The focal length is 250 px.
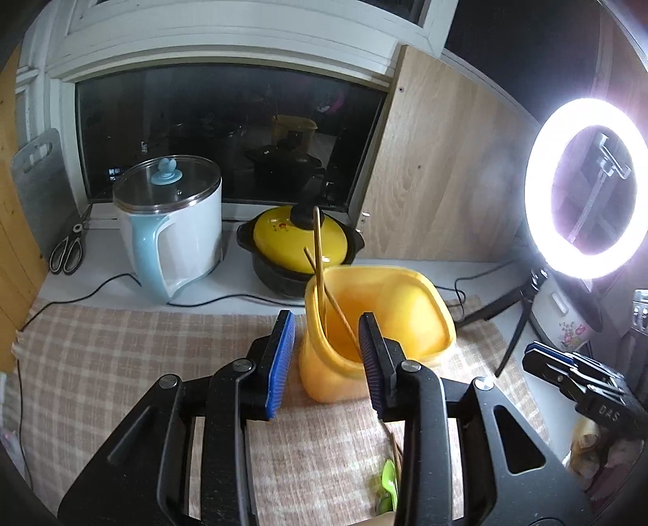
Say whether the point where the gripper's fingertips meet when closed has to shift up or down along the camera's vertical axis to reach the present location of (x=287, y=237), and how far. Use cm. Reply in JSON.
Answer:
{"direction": "up", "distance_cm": 6.1}

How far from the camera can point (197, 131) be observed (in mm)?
376

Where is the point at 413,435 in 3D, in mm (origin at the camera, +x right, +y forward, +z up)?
(23, 49, -46)

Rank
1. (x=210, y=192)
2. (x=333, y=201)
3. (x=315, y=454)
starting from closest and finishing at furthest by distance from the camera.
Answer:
(x=315, y=454) → (x=210, y=192) → (x=333, y=201)

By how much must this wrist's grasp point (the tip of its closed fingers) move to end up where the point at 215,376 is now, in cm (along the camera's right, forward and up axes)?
(-3.5, -6.2, -0.4)

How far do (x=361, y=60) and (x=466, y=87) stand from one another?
8.04 inches

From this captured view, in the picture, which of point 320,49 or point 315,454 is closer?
point 315,454

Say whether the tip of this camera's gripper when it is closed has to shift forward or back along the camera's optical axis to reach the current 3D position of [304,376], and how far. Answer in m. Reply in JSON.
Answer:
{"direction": "forward", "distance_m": 0.133}

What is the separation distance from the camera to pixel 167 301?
0.292 metres

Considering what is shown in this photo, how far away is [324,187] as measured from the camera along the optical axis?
525 mm

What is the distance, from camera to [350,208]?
1.813 feet

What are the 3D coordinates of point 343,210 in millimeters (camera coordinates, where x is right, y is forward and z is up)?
(43, 569, 106)

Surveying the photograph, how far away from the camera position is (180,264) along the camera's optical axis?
30.1 centimetres

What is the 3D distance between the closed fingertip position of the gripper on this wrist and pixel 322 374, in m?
0.105

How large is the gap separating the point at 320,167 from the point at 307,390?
40.9 centimetres

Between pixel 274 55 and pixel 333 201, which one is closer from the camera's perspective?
pixel 274 55

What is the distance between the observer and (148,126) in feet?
1.099

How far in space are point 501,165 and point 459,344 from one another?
1.336ft

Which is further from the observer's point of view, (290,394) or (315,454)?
(290,394)

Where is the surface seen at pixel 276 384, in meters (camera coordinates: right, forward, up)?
(-0.016, 0.074, -0.042)

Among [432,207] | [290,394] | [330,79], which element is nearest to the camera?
[290,394]

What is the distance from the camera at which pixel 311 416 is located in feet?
0.830

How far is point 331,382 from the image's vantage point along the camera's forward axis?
208 millimetres

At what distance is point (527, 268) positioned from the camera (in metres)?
0.707

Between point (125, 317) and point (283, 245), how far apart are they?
26.2 centimetres

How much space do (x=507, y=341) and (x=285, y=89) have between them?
0.668 meters

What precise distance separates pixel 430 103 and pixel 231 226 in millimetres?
439
